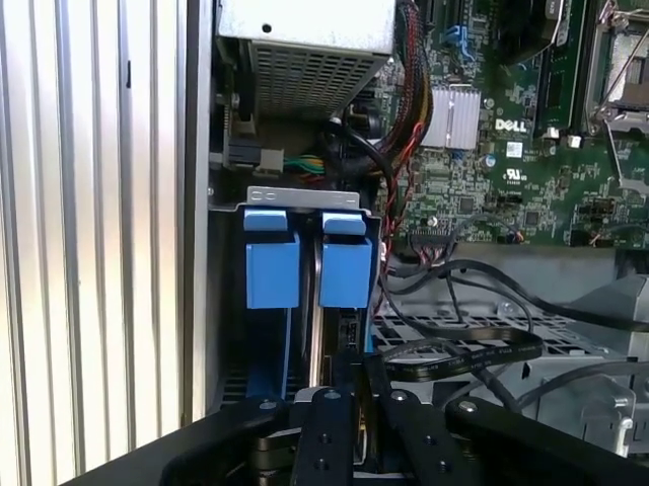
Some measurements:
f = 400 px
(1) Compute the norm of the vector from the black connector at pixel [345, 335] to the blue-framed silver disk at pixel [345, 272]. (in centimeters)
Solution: Roughly 2.9 centimeters
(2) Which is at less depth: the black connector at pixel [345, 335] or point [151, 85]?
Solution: The black connector at pixel [345, 335]
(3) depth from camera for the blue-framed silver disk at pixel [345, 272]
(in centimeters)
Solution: Roughly 16.3 centimeters
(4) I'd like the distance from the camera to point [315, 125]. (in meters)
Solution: Roughly 0.280 meters
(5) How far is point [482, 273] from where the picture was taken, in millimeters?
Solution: Roughly 332 millimeters
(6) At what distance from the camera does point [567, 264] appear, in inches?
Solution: Roughly 13.6 inches
